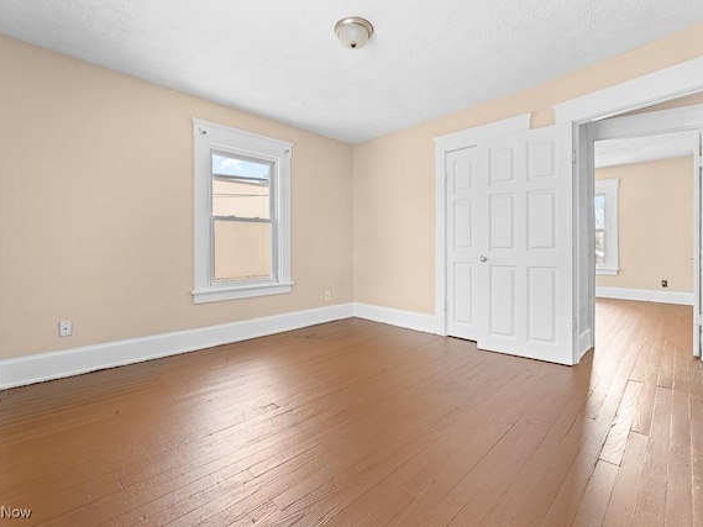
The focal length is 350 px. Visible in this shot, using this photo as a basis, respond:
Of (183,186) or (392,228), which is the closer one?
(183,186)

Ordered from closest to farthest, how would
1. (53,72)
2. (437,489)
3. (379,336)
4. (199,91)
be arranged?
1. (437,489)
2. (53,72)
3. (199,91)
4. (379,336)

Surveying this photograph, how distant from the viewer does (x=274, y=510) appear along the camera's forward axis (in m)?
1.40

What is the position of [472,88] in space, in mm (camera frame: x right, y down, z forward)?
(1198, -1732, 3386)

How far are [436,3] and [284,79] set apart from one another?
5.14ft

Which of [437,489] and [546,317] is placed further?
[546,317]

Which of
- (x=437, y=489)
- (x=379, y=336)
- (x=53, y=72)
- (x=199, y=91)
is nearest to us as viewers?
(x=437, y=489)

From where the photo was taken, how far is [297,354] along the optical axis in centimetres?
348

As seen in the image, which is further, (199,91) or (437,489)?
(199,91)

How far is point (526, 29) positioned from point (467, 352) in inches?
110

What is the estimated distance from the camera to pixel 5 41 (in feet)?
8.64

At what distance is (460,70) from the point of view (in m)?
3.08

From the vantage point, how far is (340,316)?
5.13 meters

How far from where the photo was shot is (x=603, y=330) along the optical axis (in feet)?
14.4

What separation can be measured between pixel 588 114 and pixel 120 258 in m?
4.32

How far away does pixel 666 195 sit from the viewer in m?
6.29

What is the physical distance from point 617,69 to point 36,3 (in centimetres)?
427

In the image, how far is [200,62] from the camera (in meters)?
2.96

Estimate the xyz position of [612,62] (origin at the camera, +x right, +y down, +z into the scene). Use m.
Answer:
(2.16, -1.67, 2.82)

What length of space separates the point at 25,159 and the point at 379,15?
2.88m

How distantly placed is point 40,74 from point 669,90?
4.82 meters

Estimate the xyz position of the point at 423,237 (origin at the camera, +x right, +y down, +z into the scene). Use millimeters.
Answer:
(921, -332, 4404)

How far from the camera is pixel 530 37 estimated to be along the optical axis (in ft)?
8.46
